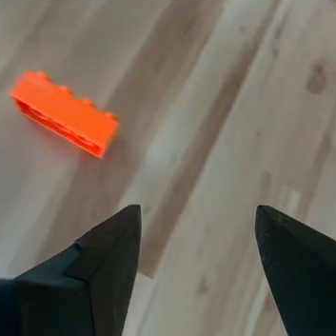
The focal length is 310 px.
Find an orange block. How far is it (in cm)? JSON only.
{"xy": [64, 111], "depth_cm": 18.8}
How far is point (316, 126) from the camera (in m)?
0.28
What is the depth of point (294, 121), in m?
0.27
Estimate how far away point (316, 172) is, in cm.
27.0
